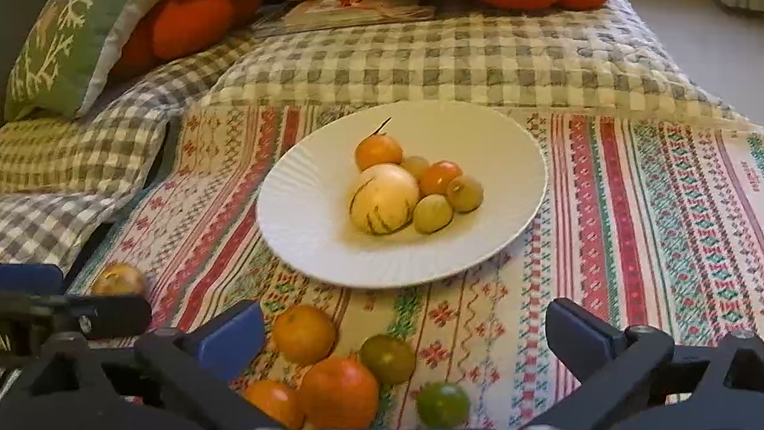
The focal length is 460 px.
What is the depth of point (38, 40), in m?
0.477
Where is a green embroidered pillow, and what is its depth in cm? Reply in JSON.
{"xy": [79, 23], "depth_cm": 45.5}
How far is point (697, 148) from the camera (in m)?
0.368
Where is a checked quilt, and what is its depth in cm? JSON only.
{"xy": [440, 67], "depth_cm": 44.2}
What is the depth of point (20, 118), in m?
0.609
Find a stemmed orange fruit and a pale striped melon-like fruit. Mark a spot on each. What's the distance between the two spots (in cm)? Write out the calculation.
Stemmed orange fruit: at (379, 151), depth: about 36.2 cm
Pale striped melon-like fruit: at (384, 197), depth: about 32.4 cm
Difference in the image plane: about 3.7 cm
Depth difference = 36.2 - 32.4 = 3.8 cm
Distance = sqrt(difference in the image plane^2 + depth difference^2) = sqrt(3.7^2 + 3.8^2) = 5.3 cm
